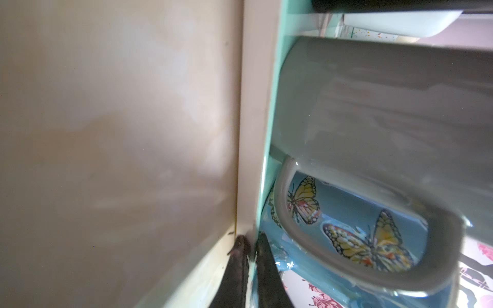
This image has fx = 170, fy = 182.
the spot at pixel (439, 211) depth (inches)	2.6
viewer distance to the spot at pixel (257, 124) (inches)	2.7
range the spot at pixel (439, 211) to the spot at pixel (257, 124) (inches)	3.0
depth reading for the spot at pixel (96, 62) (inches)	1.3
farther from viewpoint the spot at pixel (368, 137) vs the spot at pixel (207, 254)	spot at pixel (207, 254)
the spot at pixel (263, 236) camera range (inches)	3.6
